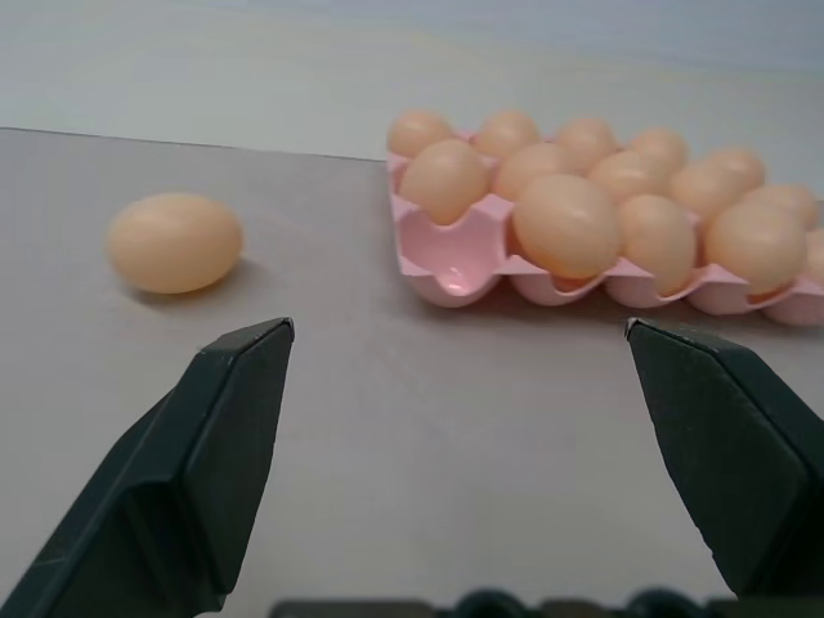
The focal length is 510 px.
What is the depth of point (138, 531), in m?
0.059
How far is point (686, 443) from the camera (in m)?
0.082
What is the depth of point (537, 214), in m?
0.207
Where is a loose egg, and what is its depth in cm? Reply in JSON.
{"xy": [175, 242], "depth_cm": 18.1}
